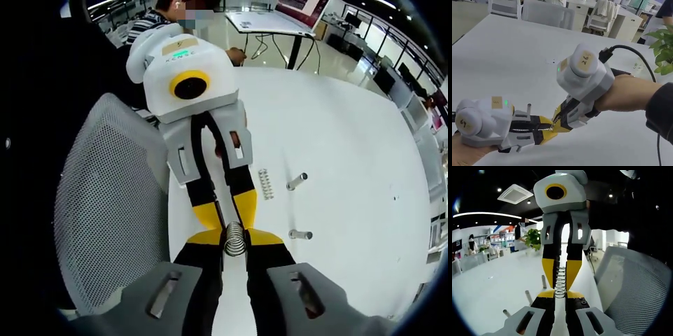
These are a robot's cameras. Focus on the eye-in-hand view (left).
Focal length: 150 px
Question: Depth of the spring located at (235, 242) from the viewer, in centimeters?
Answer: 10.5 cm.

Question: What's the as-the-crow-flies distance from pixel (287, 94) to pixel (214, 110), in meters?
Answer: 0.311 m.

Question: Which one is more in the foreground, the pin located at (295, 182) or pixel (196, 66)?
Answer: Pixel (196, 66).

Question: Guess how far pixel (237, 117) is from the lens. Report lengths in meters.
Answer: 0.131 m.

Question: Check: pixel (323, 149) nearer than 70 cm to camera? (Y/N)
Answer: Y.

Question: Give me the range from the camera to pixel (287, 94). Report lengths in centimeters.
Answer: 34.4 cm.

